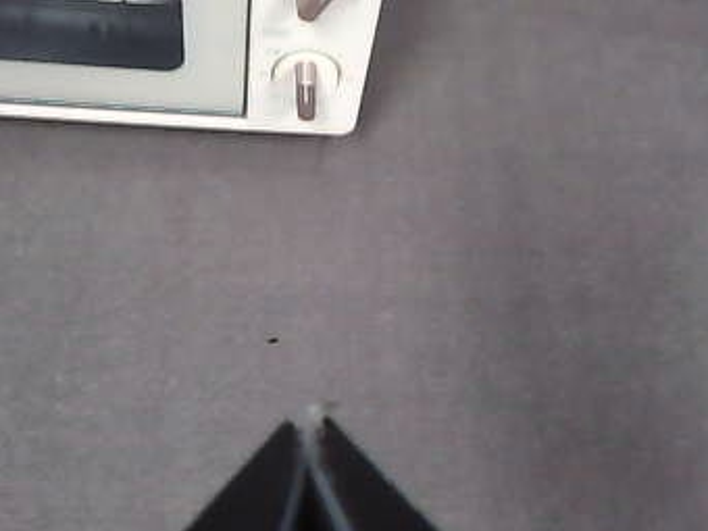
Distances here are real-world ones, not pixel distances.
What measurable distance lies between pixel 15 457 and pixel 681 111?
465mm

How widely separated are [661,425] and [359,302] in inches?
6.93

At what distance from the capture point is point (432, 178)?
57.6cm

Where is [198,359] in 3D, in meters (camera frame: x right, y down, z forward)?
(-0.082, 0.050, 0.494)

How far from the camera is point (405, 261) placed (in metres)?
0.544

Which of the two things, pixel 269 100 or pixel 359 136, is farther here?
pixel 359 136

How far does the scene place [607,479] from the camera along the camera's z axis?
498 mm

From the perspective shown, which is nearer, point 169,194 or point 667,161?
point 169,194

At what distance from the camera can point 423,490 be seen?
47.9cm

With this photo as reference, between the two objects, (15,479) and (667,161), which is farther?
(667,161)

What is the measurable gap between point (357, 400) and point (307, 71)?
0.576ft

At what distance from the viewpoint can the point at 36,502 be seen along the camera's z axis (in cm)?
44.6

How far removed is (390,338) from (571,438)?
0.359ft

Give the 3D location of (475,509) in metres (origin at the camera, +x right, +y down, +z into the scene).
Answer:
(0.061, 0.123, 0.478)

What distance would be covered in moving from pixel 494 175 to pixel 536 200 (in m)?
0.030

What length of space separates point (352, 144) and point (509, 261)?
0.391 feet

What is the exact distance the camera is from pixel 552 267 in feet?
1.829

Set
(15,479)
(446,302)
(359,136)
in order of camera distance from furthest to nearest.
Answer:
(359,136) > (446,302) > (15,479)

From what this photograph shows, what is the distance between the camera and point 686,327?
550mm

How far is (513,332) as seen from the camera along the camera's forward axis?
0.532 metres

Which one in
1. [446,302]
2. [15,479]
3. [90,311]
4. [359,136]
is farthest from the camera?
[359,136]

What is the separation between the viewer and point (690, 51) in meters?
0.661

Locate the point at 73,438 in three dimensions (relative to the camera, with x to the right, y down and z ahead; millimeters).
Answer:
(-140, 86, 464)
